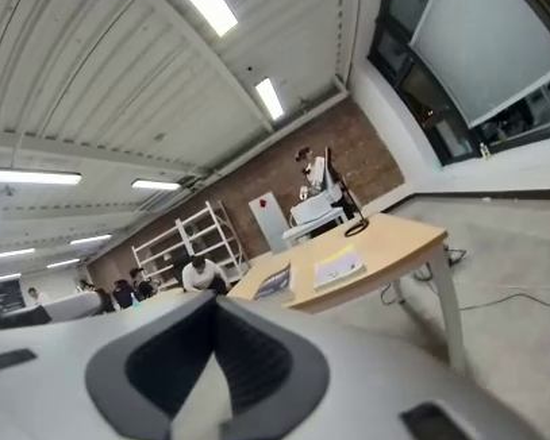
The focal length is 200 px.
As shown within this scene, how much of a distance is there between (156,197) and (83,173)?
7.585 ft

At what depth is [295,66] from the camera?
2.696 metres

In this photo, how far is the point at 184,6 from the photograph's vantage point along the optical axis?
100.4 centimetres

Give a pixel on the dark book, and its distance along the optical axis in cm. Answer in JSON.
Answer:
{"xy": [272, 282], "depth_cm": 86.3}

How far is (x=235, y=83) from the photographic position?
83.75 inches

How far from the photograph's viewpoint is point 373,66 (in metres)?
2.884

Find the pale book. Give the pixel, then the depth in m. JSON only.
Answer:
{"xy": [338, 270], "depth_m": 0.760}

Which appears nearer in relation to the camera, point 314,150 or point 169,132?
point 169,132

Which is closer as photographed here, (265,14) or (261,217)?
(265,14)

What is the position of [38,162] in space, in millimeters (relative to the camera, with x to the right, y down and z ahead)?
(-2838, -632, 1338)

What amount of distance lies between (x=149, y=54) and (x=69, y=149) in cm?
147.5

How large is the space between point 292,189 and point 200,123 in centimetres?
244.8

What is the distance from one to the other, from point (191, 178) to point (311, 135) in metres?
2.930

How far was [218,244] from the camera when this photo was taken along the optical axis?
4.491m

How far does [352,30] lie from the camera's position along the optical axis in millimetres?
2164

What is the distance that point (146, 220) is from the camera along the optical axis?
4811 millimetres

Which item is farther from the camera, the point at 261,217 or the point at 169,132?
the point at 261,217

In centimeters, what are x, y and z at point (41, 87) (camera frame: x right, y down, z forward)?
(-187.5, -109.7, 73.0)

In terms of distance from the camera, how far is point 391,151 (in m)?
3.947
